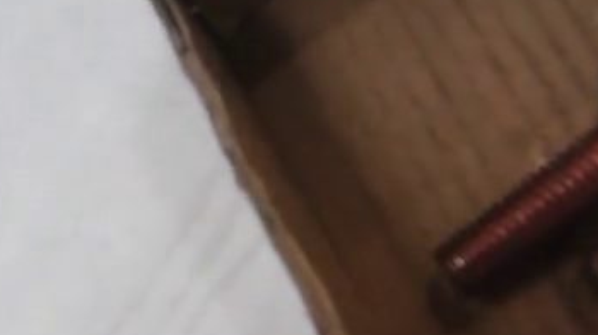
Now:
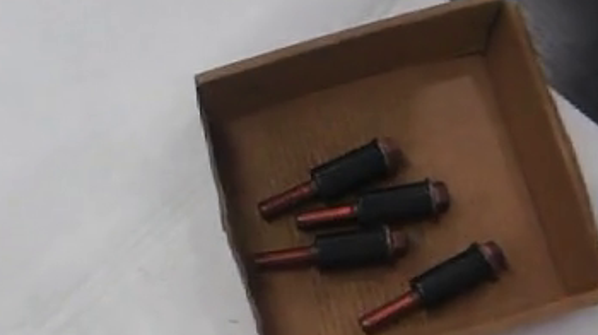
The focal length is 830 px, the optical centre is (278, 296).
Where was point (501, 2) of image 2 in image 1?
out of view
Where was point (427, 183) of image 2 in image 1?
out of view
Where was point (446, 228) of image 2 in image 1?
out of view
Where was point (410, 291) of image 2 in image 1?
out of view
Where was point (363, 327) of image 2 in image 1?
out of view
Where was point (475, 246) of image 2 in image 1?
out of view
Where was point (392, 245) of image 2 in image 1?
out of view
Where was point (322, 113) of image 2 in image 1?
out of view
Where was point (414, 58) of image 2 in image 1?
out of view
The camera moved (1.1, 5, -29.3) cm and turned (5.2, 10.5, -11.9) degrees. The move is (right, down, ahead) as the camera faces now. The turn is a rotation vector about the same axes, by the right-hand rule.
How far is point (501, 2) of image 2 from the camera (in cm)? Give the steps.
Match in image 1: out of view, so can't triangulate
Depth ~ 39.8 cm
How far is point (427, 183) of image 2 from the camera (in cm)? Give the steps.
Match in image 1: out of view, so can't triangulate
Depth ~ 40.1 cm
